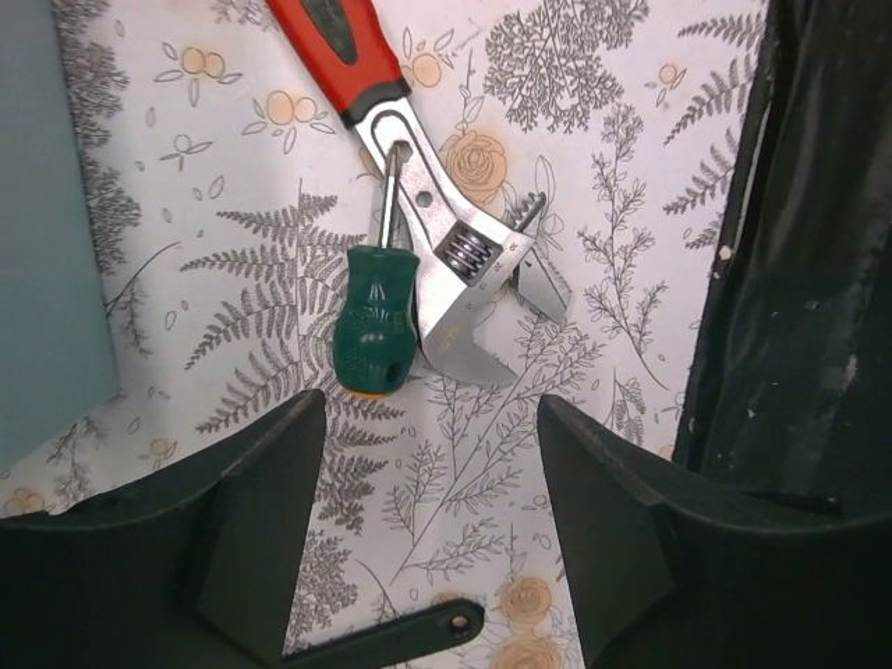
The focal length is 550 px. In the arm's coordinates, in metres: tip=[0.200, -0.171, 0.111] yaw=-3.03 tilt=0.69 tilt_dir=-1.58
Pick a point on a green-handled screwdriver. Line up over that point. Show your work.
Green-handled screwdriver: at (375, 328)
Spot straight below the gripper: (415, 350)
Offset right in the image ~ -0.015 m
Offset up in the image ~ 0.010 m
Image right, in the arm's axes = (cos(yaw), sin(yaw)) = (cos(-3.03), sin(-3.03)) = (-0.994, -0.111)
Image up, in the arm's axes = (-sin(yaw), cos(yaw)) = (0.111, -0.994)
Move = offset right * image right + offset up * image up = -0.015 * (-0.994, -0.111) + 0.010 * (0.111, -0.994) = (0.016, -0.008) m
New position = tip + move = (0.200, -0.171) + (0.016, -0.008) = (0.216, -0.179) m
Length of the move = sqrt(0.016**2 + (-0.008)**2) = 0.018 m
Already lined up (within 0.02 m)? 0.018 < 0.02, so yes
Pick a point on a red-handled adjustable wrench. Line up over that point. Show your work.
Red-handled adjustable wrench: at (443, 243)
Spot straight below the gripper: (415, 350)
Offset right in the image ~ 0.013 m
Offset up in the image ~ 0.042 m
Image right, in the arm's axes = (cos(yaw), sin(yaw)) = (cos(-3.03), sin(-3.03)) = (-0.994, -0.111)
Image up, in the arm's axes = (-sin(yaw), cos(yaw)) = (0.111, -0.994)
Move = offset right * image right + offset up * image up = 0.013 * (-0.994, -0.111) + 0.042 * (0.111, -0.994) = (-0.008, -0.043) m
New position = tip + move = (0.200, -0.171) + (-0.008, -0.043) = (0.192, -0.214) m
Length of the move = sqrt((-0.008)**2 + (-0.043)**2) = 0.044 m
Already lined up (within 0.02 m)? 0.044 >= 0.02, so no
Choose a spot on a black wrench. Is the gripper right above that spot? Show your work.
Black wrench: at (392, 639)
Spot straight below the gripper: (415, 350)
Offset right in the image ~ -0.011 m
Offset up in the image ~ -0.152 m
Image right, in the arm's axes = (cos(yaw), sin(yaw)) = (cos(-3.03), sin(-3.03)) = (-0.994, -0.111)
Image up, in the arm's axes = (-sin(yaw), cos(yaw)) = (0.111, -0.994)
Move = offset right * image right + offset up * image up = -0.011 * (-0.994, -0.111) + (-0.152) * (0.111, -0.994) = (-0.006, 0.152) m
New position = tip + move = (0.200, -0.171) + (-0.006, 0.152) = (0.194, -0.019) m
Length of the move = sqrt((-0.006)**2 + 0.152**2) = 0.152 m
Lined up (within 0.02 m)? 0.152 >= 0.02, so no
